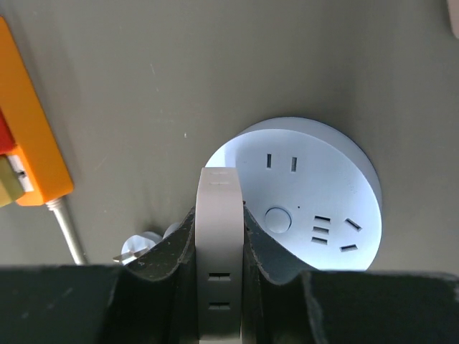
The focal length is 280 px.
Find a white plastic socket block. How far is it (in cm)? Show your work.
Position in the image: (219, 218)
Edges: (196, 254), (242, 254)
Size in pixels = 242 - 196 = 46 px
True size ≈ 1.4 cm
Distance = focal length · true size / size in pixels = 280 · 1.4 / 46 = 8.5 cm
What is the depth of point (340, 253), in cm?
13.9
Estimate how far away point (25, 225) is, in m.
0.328
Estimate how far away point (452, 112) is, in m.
0.123
